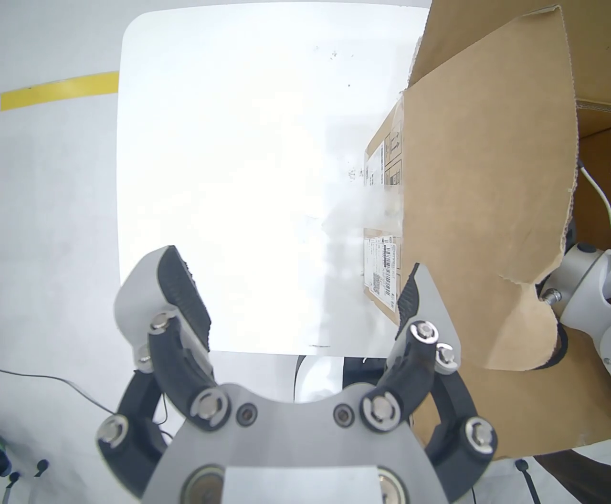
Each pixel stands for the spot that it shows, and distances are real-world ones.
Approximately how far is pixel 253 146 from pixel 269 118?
0.174 ft

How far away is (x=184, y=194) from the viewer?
0.386 meters

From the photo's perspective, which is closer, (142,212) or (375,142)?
(375,142)

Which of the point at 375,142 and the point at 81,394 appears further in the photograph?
the point at 81,394

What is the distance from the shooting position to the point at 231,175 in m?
0.381

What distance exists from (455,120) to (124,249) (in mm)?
496

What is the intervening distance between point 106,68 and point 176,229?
3.828 ft

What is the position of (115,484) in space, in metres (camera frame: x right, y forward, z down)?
(-0.996, 1.092, 1.256)

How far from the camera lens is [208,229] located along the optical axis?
39.0cm

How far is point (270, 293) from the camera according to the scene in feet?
1.298

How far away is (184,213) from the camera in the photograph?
389 millimetres

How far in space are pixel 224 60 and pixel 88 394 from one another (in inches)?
61.17

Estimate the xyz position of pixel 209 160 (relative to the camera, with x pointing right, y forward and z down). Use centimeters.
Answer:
(-14.8, 38.0, -15.8)

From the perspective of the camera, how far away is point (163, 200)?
0.388m

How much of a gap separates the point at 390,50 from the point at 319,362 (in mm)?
762

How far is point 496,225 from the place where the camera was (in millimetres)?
140

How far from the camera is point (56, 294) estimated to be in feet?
3.369

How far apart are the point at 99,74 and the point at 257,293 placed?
1332 mm

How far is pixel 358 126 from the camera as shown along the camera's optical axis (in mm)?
368

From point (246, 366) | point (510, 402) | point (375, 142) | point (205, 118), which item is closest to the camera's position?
point (510, 402)

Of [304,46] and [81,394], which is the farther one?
[81,394]

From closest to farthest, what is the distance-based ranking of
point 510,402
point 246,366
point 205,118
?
1. point 510,402
2. point 205,118
3. point 246,366

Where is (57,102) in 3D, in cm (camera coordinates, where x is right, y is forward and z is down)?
(-112.5, 95.3, -71.2)
